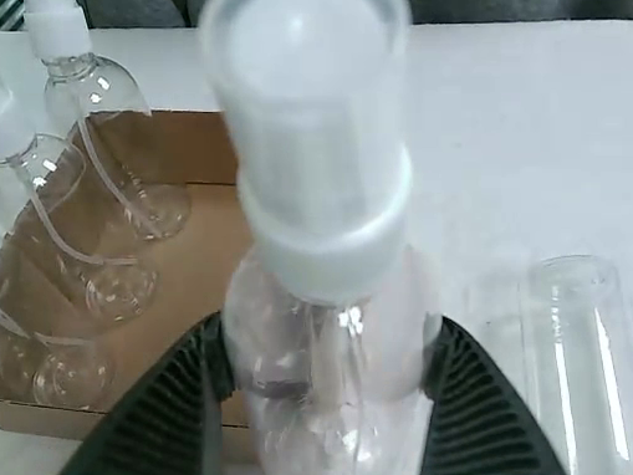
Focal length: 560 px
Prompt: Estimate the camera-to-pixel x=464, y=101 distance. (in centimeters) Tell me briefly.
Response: That's 36.1 centimeters.

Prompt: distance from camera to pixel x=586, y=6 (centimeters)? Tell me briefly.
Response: Somewhere near 43.5 centimeters.

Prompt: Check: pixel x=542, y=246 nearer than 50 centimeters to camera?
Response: yep

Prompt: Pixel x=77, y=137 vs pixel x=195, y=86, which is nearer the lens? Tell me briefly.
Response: Pixel x=77, y=137.

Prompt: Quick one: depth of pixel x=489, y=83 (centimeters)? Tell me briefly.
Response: Around 36.7 centimeters.

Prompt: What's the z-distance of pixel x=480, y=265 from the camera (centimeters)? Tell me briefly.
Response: Looks like 28.0 centimeters.

